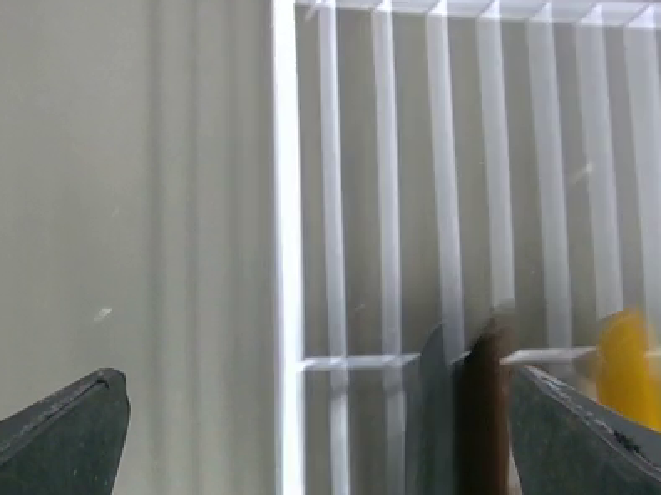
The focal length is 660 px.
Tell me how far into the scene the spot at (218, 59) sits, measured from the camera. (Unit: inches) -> The camera is 13.7 inches from the spot at (218, 59).
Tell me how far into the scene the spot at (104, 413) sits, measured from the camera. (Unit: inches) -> The camera is 5.2 inches from the spot at (104, 413).
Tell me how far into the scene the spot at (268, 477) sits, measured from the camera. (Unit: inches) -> The camera is 12.7 inches from the spot at (268, 477).
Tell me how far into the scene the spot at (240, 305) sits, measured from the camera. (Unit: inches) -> The camera is 13.0 inches from the spot at (240, 305).
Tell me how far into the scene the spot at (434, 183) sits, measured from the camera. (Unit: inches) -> The camera is 14.2 inches from the spot at (434, 183).
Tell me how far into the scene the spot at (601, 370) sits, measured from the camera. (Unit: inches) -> The camera is 10.8 inches from the spot at (601, 370).
